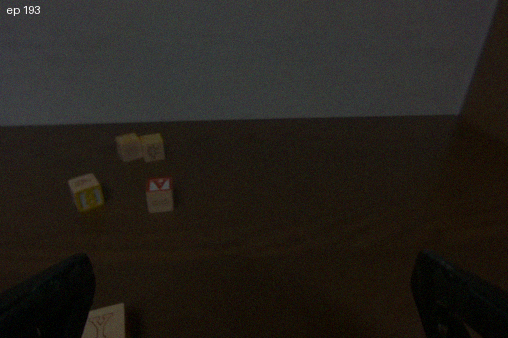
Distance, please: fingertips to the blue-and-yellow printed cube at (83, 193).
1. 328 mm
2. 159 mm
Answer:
1
